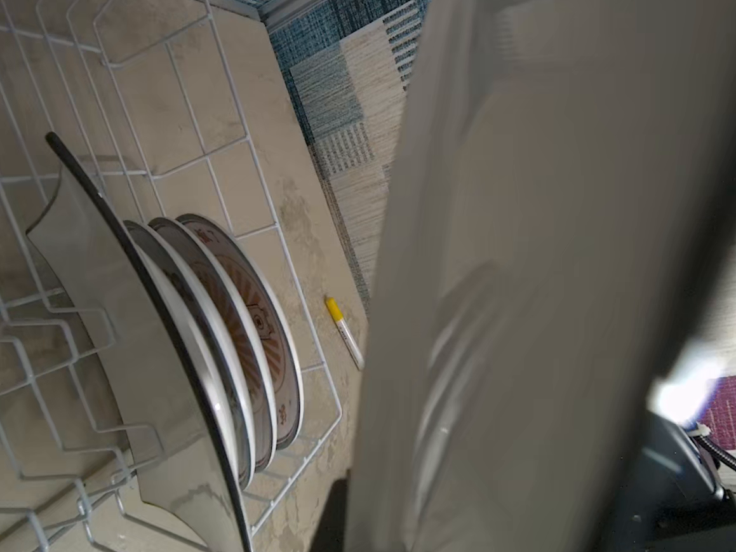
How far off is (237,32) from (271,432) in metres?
0.578

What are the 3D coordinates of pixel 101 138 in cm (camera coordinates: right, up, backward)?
(-25.0, 12.2, -41.0)

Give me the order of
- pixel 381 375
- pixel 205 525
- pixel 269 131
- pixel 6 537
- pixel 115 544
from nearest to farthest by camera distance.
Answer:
pixel 381 375, pixel 205 525, pixel 6 537, pixel 115 544, pixel 269 131

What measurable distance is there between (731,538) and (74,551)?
1.738ft

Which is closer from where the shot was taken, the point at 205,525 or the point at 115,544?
the point at 205,525

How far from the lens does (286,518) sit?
0.521 meters

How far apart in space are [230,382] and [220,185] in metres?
0.351

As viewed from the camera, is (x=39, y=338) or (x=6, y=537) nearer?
(x=6, y=537)

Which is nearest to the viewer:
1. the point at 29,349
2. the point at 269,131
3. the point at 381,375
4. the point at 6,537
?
the point at 381,375

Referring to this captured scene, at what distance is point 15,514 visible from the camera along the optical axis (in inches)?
11.96

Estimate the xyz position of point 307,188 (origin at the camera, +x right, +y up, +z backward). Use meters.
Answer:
(-0.100, 0.139, -0.722)

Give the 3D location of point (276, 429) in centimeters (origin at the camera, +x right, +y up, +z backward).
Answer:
(-6.1, -9.6, -29.6)

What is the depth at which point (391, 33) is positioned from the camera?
70.0cm

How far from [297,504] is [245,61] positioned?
1.915ft

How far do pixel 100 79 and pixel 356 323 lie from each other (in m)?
0.488

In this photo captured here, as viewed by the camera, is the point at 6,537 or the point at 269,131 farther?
the point at 269,131

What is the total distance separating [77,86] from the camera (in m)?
0.400

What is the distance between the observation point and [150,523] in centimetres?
7.6

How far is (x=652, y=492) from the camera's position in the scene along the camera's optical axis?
379 mm

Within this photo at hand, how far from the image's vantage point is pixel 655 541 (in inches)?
3.21

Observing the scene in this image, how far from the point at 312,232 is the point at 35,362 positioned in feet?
1.389

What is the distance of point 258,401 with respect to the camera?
28.0cm

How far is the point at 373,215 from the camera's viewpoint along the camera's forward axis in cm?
80.9
